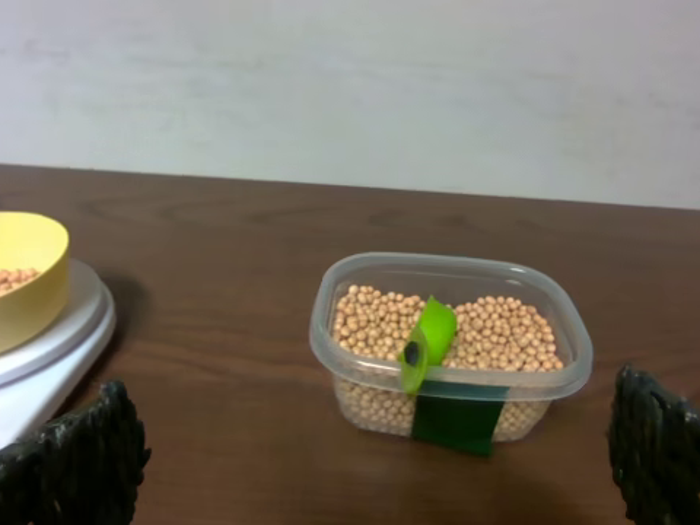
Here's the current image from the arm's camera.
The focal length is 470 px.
(1) Say the depth of the spot at (31, 289).
A) 10.9 inches B) 30.2 inches C) 6.5 inches D) 18.1 inches
Solution: A) 10.9 inches
(2) Could you estimate how far the spot at (638, 207) is from the camera?
A) 24.2 inches B) 11.5 inches
Solution: A) 24.2 inches
(3) I wonder if the spot at (339, 448) is further away from the camera than the spot at (164, 286).
A) No B) Yes
Solution: A) No
(4) Give the range difference of the spot at (191, 78) relative to the spot at (15, 430).
A) 11.7 inches B) 31.1 inches C) 19.1 inches
Solution: A) 11.7 inches
(5) Depth to the spot at (347, 371), please.
A) 2.4 inches B) 4.8 inches C) 9.7 inches
Solution: C) 9.7 inches
(6) What is the distance between the spot at (339, 448) and the spot at (638, 207), measured point to point?
A) 21.4 inches B) 14.0 inches
Solution: A) 21.4 inches
